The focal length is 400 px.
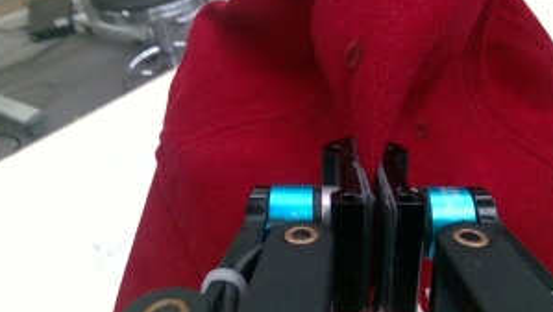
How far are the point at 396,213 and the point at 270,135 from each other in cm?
8.0

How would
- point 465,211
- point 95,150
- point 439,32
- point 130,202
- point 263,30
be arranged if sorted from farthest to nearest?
point 95,150, point 130,202, point 263,30, point 439,32, point 465,211

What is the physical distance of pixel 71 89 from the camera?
1620 mm

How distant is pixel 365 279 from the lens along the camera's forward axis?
8.5 cm

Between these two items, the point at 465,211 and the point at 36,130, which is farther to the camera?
the point at 36,130

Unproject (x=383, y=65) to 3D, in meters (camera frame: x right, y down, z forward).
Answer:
(0.027, -0.023, 0.100)

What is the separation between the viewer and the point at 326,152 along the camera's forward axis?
107mm

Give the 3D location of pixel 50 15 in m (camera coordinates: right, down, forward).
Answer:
(-1.045, -0.658, 1.993)

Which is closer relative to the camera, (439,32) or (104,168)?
(439,32)

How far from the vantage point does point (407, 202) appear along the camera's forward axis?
80 mm

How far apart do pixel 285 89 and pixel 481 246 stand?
0.354ft

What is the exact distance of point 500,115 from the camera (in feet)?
0.456

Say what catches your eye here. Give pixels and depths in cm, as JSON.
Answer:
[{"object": "red cap", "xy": [393, 61], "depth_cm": 9.9}]

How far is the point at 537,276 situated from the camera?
0.058 m

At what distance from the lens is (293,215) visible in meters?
0.084

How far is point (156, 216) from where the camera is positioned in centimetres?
16.6

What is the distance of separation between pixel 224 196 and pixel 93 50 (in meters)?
1.909

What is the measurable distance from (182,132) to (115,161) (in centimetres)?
21.1
